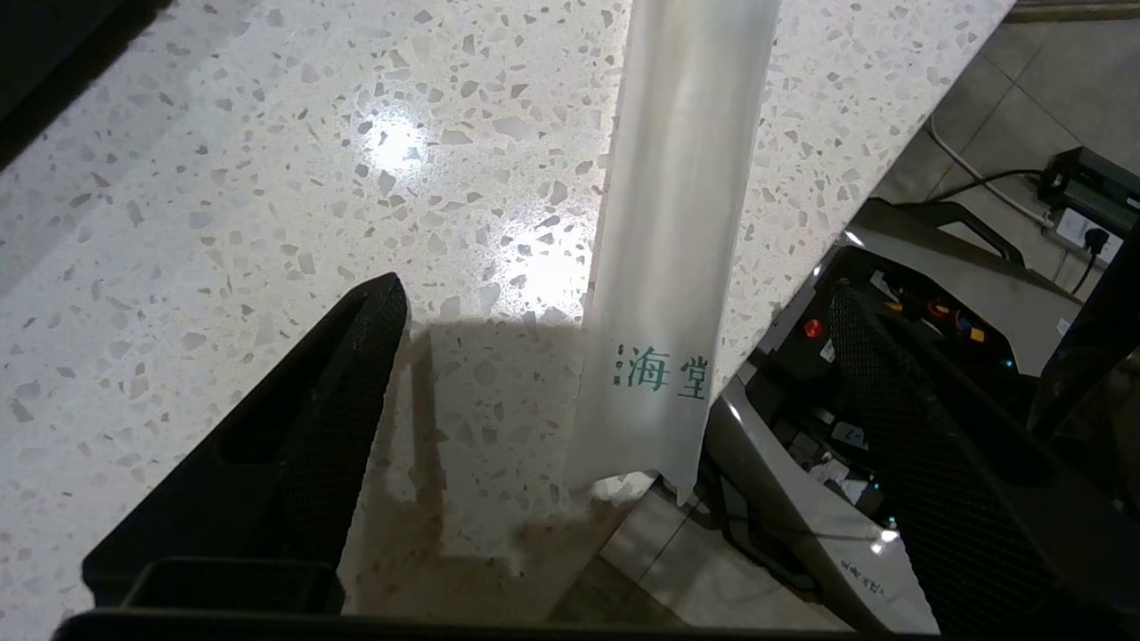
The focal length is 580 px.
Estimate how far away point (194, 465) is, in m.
0.07
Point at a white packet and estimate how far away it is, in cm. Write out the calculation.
Position in the image: (698, 41)
Opposite edges: (602, 231), (733, 251)
Span in the image = √((733 - 602)² + (251 - 231)²) = 133 px
Real span ≈ 3.0 cm
Distance = focal length · real span / span in the image = 580 · 3.0 / 133 = 13.1 cm
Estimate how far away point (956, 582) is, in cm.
8.2
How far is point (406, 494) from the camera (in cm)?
13.9
